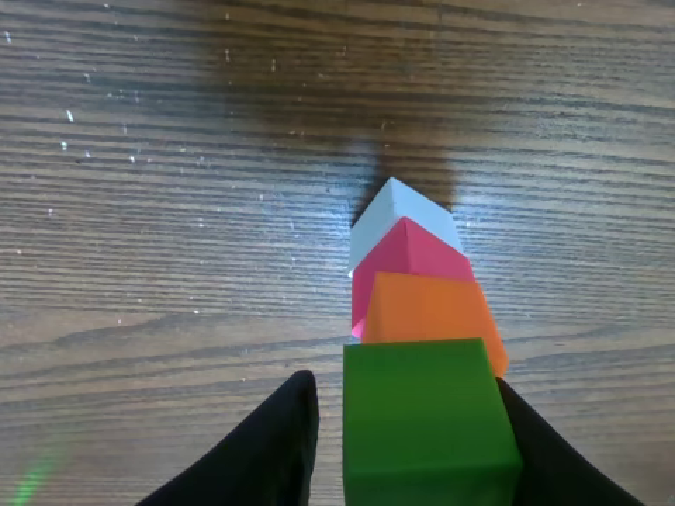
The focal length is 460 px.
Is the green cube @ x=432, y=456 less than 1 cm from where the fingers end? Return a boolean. false
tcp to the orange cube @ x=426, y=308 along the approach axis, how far Approx. 12 mm.
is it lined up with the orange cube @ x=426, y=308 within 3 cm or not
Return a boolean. true
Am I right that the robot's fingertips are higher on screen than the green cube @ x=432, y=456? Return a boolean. True.
